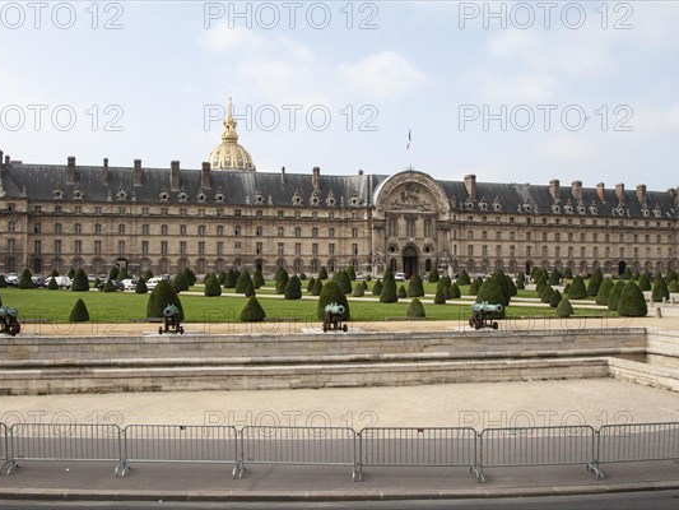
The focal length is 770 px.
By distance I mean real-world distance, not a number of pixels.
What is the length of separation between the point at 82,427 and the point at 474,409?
8811 millimetres

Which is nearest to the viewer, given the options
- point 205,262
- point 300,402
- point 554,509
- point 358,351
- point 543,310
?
point 554,509

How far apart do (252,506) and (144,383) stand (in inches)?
412

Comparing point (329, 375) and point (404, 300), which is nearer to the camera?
point (329, 375)

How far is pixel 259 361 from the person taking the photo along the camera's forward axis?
2172 cm

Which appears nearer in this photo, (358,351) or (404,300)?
(358,351)

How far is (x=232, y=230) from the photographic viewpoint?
256 ft

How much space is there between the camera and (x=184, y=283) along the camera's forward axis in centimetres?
4752

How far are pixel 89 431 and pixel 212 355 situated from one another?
260 inches

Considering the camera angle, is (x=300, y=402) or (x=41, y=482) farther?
(x=300, y=402)

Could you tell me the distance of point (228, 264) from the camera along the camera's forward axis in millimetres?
77661

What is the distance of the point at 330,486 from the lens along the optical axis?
11429mm

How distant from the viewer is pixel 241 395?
20.0m

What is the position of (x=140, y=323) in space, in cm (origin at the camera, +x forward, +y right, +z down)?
(2630, -684, 235)

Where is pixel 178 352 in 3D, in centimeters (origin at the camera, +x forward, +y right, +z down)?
(2169, -455, 277)

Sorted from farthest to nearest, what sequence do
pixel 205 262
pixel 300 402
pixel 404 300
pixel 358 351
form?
pixel 205 262, pixel 404 300, pixel 358 351, pixel 300 402

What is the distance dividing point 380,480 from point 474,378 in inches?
438

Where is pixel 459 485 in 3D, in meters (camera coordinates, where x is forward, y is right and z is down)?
(11.49, 1.79, 3.44)

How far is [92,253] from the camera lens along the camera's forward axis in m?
73.9

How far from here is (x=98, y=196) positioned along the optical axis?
7399 centimetres

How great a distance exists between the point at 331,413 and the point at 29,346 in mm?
9147

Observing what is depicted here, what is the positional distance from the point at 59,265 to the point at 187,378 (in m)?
57.0

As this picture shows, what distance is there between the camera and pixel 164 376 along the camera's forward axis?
20.6 m
